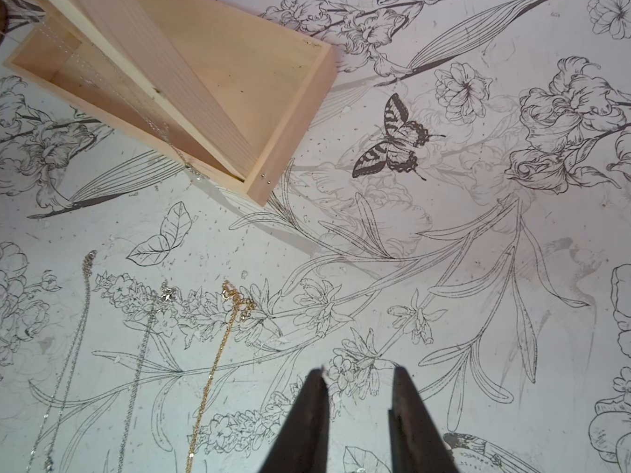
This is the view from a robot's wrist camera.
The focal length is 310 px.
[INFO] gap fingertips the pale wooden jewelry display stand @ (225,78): 33.0 cm
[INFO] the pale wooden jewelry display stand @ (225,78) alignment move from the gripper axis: left: 14.1 cm / up: 5.4 cm
